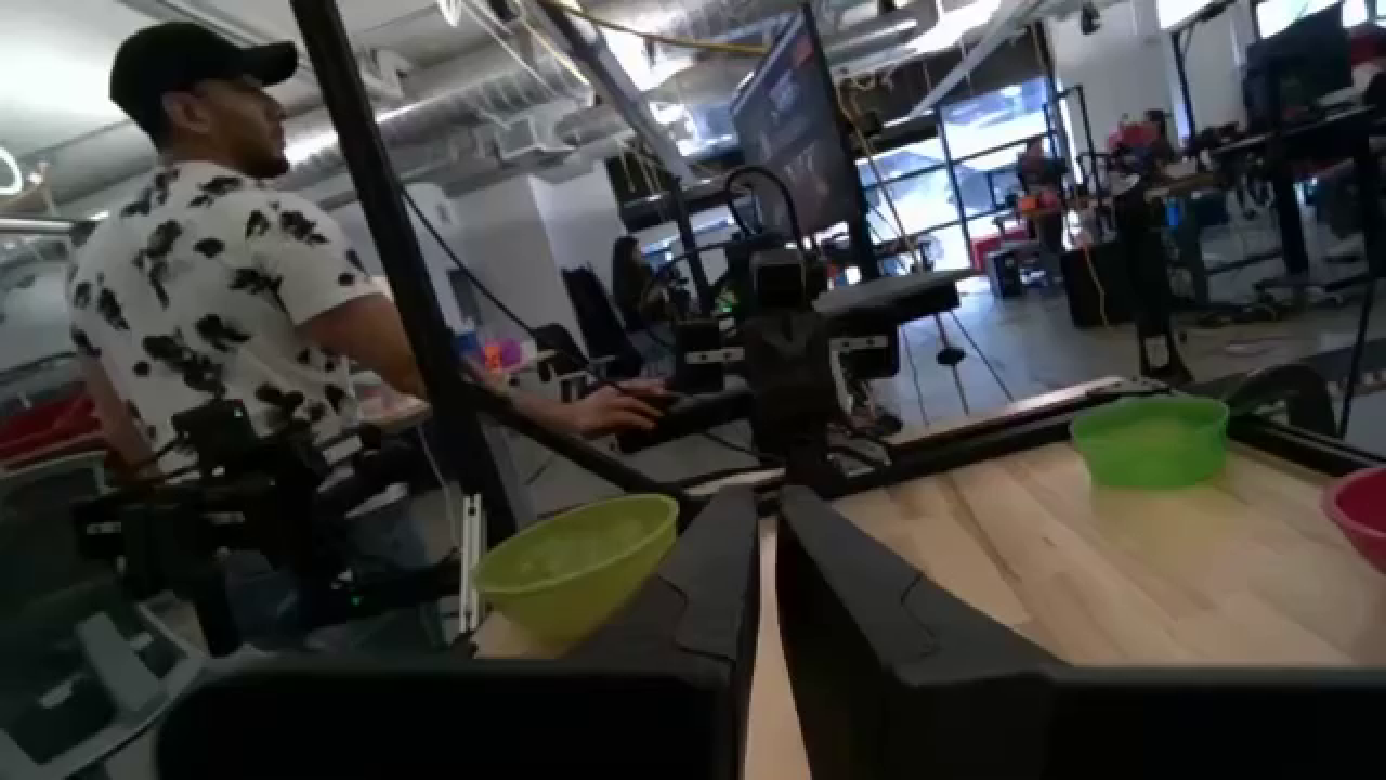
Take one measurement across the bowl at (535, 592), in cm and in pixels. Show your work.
Physical span: about 15.7 cm
Edges: (503, 613), (676, 511)
Apparent span = sqrt((676 - 503)^2 + (613 - 511)^2) = 201 px
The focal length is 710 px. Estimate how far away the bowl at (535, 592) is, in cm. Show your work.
Depth = focal length * physical span / apparent span = 710 * 15.7 / 201 = 55.5 cm
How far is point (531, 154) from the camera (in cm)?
503.7
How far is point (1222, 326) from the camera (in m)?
3.792
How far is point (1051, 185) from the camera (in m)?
4.959
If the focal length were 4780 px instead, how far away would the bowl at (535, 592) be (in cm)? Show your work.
Depth = focal length * physical span / apparent span = 4780 * 15.7 / 201 = 373.4 cm
